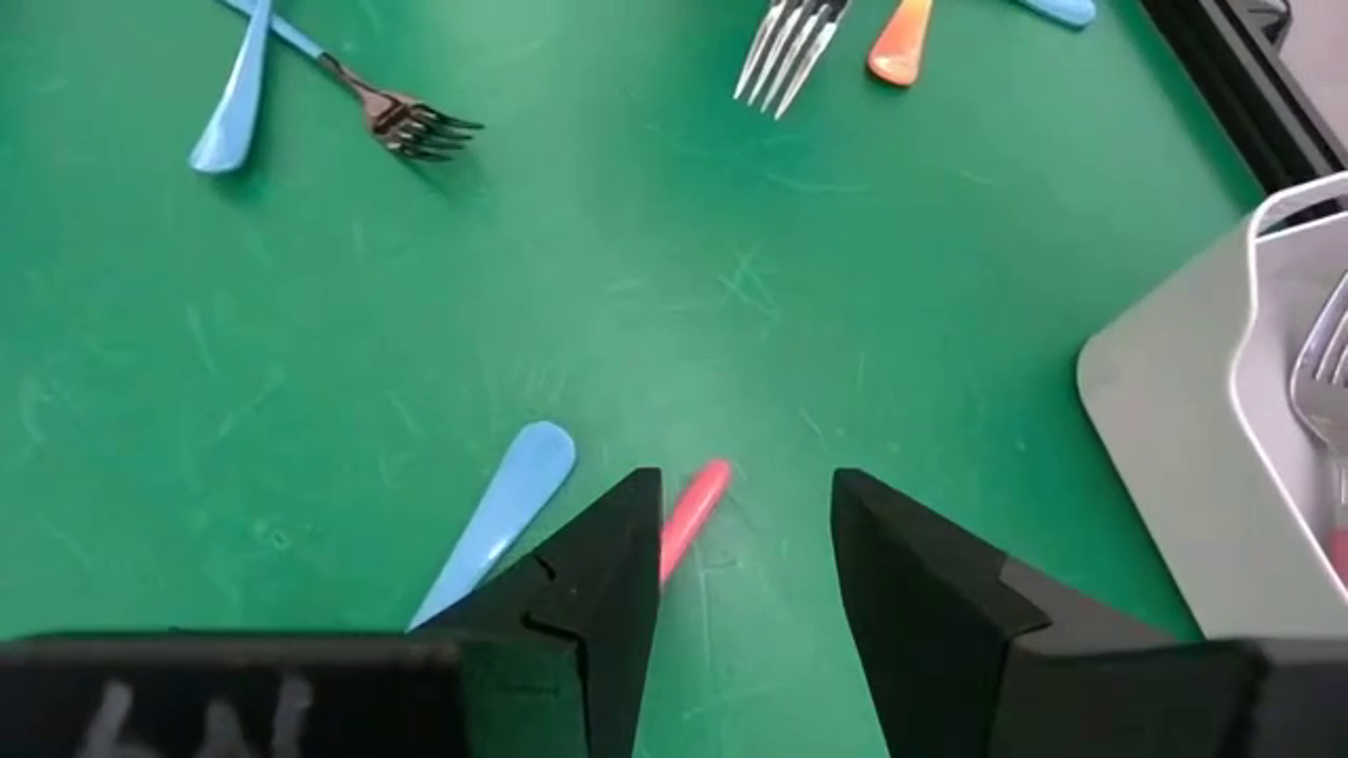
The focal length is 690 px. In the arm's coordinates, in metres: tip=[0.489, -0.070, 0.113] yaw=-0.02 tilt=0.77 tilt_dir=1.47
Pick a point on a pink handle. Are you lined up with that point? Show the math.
Pink handle: pixel (708, 485)
Going straight down, the gripper lands at: (688, 584)
Offset right in the image ≈ 0.004 m
Offset up in the image ≈ 0.027 m
Image right, in the arm's axes = (cos(yaw), sin(yaw)) = (cos(-0.02), sin(-0.02)) = (1.000, -0.020)
Image up, in the arm's axes = (-sin(yaw), cos(yaw)) = (0.020, 1.000)
Move = offset right × image right + offset up × image up = 0.004 × (1.000, -0.020) + 0.027 × (0.020, 1.000) = (0.005, 0.027) m
New position = tip + move = (0.489, -0.070) + (0.005, 0.027) = (0.494, -0.043) m
Length of the move = √(0.005² + 0.027²) = 0.027 m
Lined up (within 0.02 m)? 0.027 ≥ 0.02, so no
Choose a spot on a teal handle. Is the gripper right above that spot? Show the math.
Teal handle: pixel (540, 455)
Going straight down, the gripper lands at: (688, 584)
Offset right in the image ≈ -0.047 m
Offset up in the image ≈ 0.037 m
Image right, in the arm's axes = (cos(yaw), sin(yaw)) = (cos(-0.02), sin(-0.02)) = (1.000, -0.020)
Image up, in the arm's axes = (-sin(yaw), cos(yaw)) = (0.020, 1.000)
Move = offset right × image right + offset up × image up = -0.047 × (1.000, -0.020) + 0.037 × (0.020, 1.000) = (-0.046, 0.038) m
New position = tip + move = (0.489, -0.070) + (-0.046, 0.038) = (0.443, -0.032) m
Length of the move = √((-0.046)² + 0.038²) = 0.060 m
Lined up (within 0.02 m)? 0.060 ≥ 0.02, so no
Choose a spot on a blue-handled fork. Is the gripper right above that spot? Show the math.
Blue-handled fork: pixel (413, 129)
Going straight down, the gripper lands at: (688, 584)
Offset right in the image ≈ -0.101 m
Offset up in the image ≈ 0.154 m
Image right, in the arm's axes = (cos(yaw), sin(yaw)) = (cos(-0.02), sin(-0.02)) = (1.000, -0.020)
Image up, in the arm's axes = (-sin(yaw), cos(yaw)) = (0.020, 1.000)
Move = offset right × image right + offset up × image up = -0.101 × (1.000, -0.020) + 0.154 × (0.020, 1.000) = (-0.098, 0.156) m
New position = tip + move = (0.489, -0.070) + (-0.098, 0.156) = (0.391, 0.086) m
Length of the move = √((-0.098)² + 0.156²) = 0.184 m
Lined up (within 0.02 m)? 0.184 ≥ 0.02, so no
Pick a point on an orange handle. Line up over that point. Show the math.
Orange handle: pixel (896, 53)
Going straight down, the gripper lands at: (688, 584)
Offset right in the image ≈ 0.085 m
Offset up in the image ≈ 0.212 m
Image right, in the arm's axes = (cos(yaw), sin(yaw)) = (cos(-0.02), sin(-0.02)) = (1.000, -0.020)
Image up, in the arm's axes = (-sin(yaw), cos(yaw)) = (0.020, 1.000)
Move = offset right × image right + offset up × image up = 0.085 × (1.000, -0.020) + 0.212 × (0.020, 1.000) = (0.089, 0.210) m
New position = tip + move = (0.489, -0.070) + (0.089, 0.210) = (0.578, 0.140) m
Length of the move = √(0.089² + 0.210²) = 0.228 m
Lined up before the move (within 0.02 m)? 0.228 ≥ 0.02, so no
